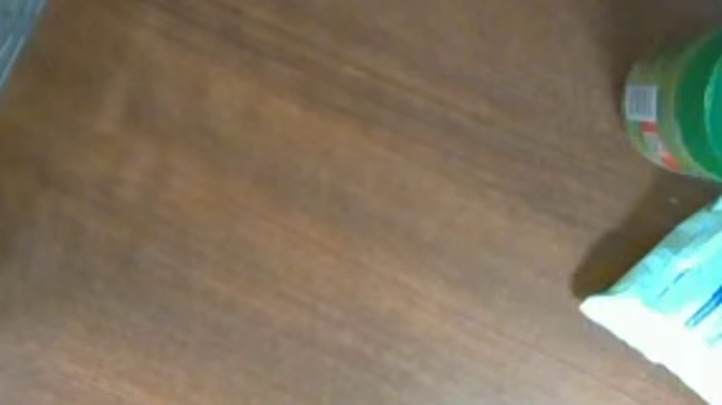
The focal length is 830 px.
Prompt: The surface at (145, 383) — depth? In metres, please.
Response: 0.40

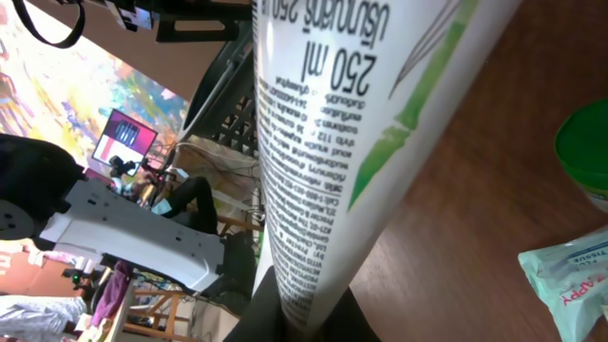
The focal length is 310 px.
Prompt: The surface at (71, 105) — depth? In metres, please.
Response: 2.24

